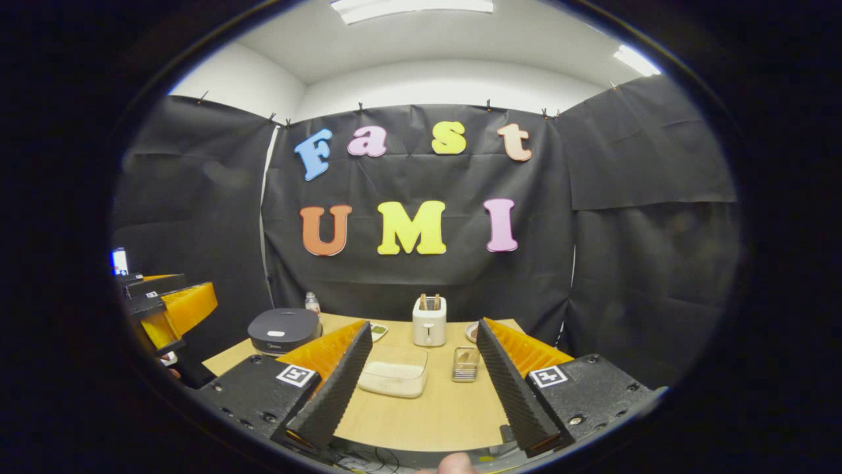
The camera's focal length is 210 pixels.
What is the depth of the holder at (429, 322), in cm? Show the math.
Actual size ≈ 12.4 cm
Edge pixels: (412, 320), (446, 321)
Size in pixels = √((446 - 412)² + (321 - 320)²) = 34 px
Distance from the camera = focal length · actual size / size in pixels = 210 · 12.4 / 34 = 76.6 cm
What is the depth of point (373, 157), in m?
1.096
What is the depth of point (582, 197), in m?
0.974
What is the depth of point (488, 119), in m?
1.098
